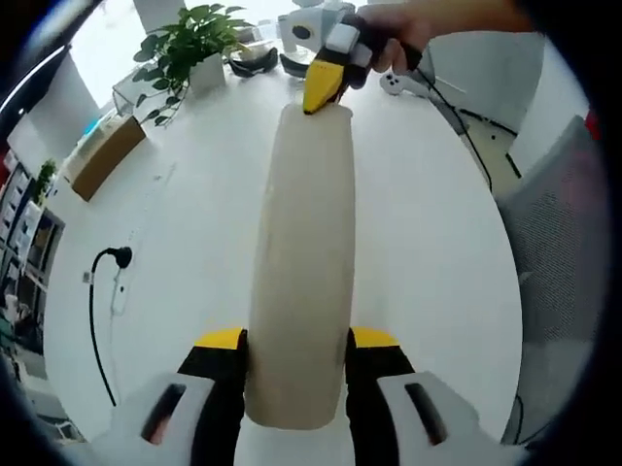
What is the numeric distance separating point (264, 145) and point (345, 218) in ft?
0.86

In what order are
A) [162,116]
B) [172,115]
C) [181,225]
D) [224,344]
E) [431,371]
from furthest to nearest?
[172,115] → [162,116] → [181,225] → [431,371] → [224,344]

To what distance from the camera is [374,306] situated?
18.1 centimetres

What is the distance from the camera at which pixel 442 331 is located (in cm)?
15.7

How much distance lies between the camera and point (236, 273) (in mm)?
214

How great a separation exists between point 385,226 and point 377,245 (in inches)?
1.00

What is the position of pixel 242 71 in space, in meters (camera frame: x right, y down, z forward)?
(-0.209, -0.555, 0.512)

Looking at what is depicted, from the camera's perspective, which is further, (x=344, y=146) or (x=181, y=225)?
(x=181, y=225)

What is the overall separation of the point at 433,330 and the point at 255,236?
22.2 centimetres

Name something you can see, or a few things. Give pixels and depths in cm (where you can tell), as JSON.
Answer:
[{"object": "black cable", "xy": [92, 303]}, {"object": "white desk", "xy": [194, 223], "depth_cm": 25.3}, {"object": "potted plant", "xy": [185, 49]}, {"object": "cardboard box", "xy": [102, 156]}]

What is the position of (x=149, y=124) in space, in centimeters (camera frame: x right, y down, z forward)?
(-55.9, -39.8, 50.4)

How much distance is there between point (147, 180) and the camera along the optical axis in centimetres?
32.9

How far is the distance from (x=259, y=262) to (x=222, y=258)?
0.462 ft

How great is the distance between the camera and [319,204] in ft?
0.35

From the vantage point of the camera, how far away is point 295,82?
0.45 m

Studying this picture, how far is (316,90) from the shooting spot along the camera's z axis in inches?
4.99

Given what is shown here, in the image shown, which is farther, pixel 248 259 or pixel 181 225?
pixel 181 225

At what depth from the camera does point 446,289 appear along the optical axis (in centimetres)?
17.6
